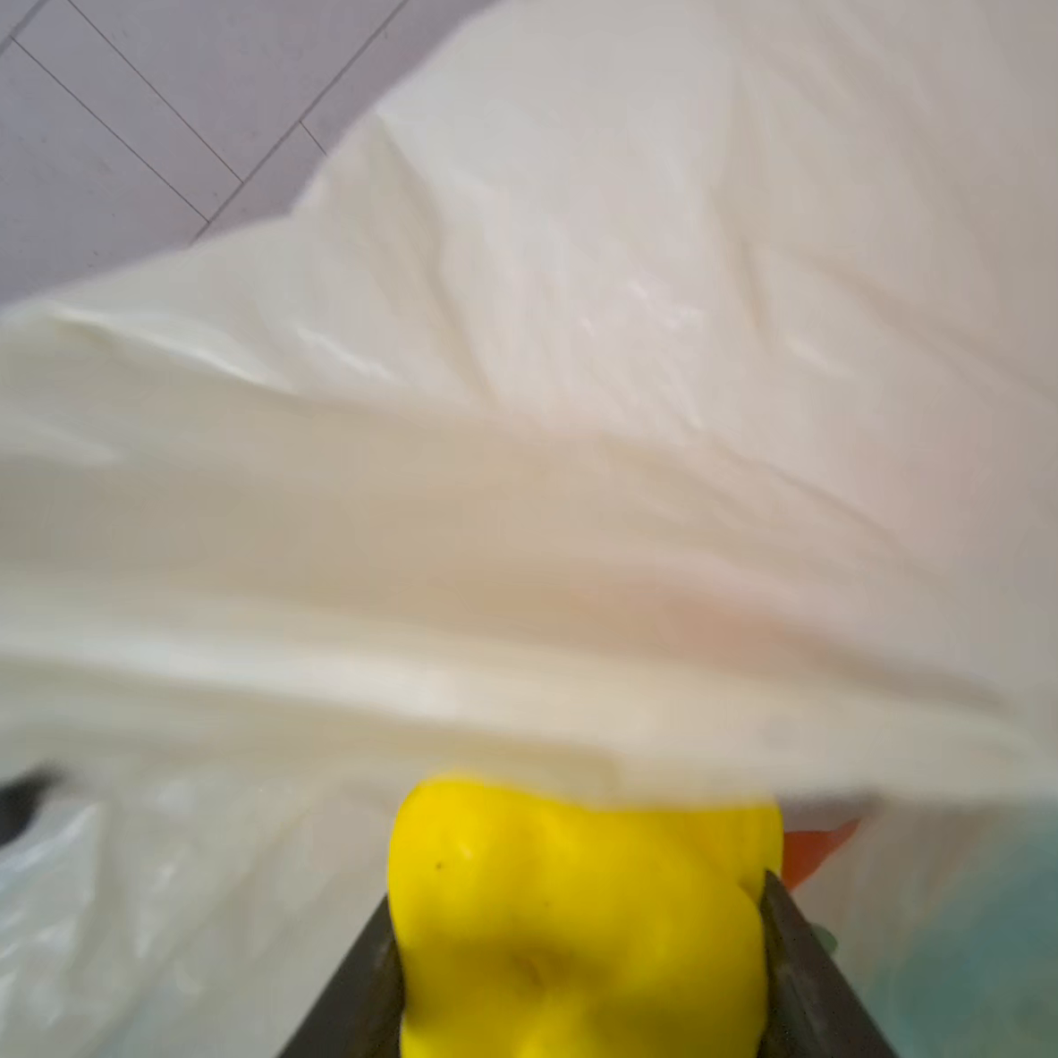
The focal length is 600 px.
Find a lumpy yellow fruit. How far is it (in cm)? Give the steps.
Position in the image: (567, 969)
Opposite edges: (393, 919), (759, 919)
Span in the image = 759 - 393 = 366 px
True span ≈ 4.6 cm
Distance from the camera = focal length * true span / span in the image = 600 * 4.6 / 366 = 7.5 cm
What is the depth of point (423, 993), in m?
0.073
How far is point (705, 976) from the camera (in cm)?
7.2
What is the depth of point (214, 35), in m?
0.408
